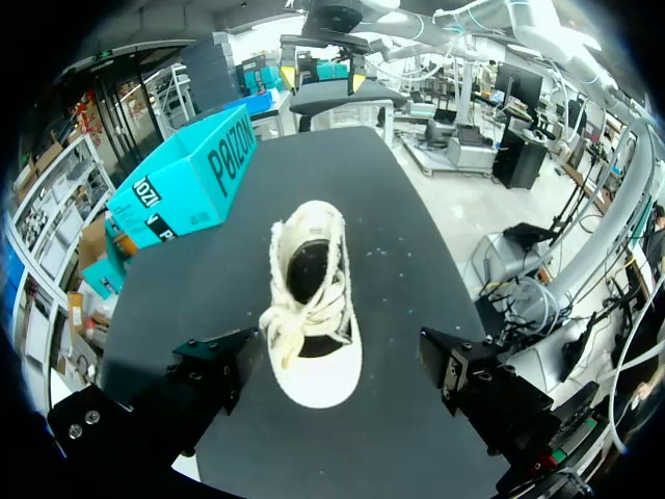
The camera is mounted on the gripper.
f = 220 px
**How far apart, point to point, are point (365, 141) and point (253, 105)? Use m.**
1.074 m.

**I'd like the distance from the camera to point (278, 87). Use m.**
1.491 m.

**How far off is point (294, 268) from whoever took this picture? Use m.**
0.231 m.

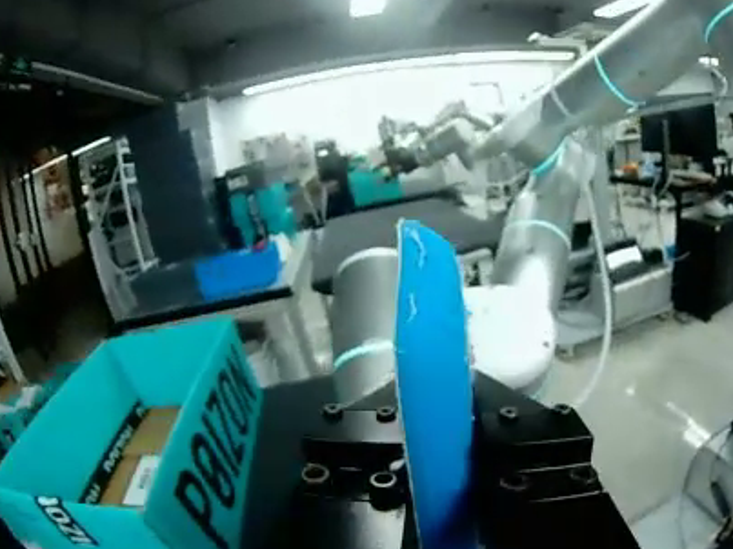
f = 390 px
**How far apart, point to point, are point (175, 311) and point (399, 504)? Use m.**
1.509 m.

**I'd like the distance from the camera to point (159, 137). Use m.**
1.471 m.

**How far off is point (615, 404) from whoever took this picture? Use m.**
1.243 m.

